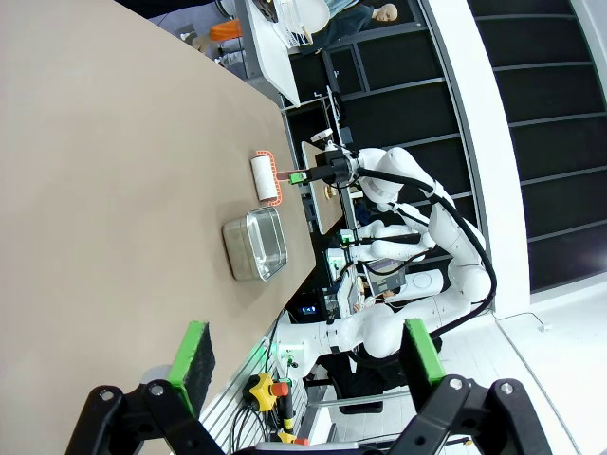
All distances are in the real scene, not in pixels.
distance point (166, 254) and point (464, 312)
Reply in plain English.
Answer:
The real-world distance between point (166, 254) and point (464, 312) is approximately 0.77 m.
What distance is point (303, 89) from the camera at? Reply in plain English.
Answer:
Point (303, 89) appears at a camera distance of 4.06 m.
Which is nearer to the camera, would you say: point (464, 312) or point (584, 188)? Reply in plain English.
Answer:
Comparing how far point (464, 312) and point (584, 188) are from the camera, the nearer is point (464, 312).
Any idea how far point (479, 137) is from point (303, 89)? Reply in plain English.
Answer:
Between point (479, 137) and point (303, 89), the distance is 2.21 m.
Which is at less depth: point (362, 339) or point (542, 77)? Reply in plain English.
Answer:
Of point (362, 339) and point (542, 77), the one in front from the camera's view is point (362, 339).
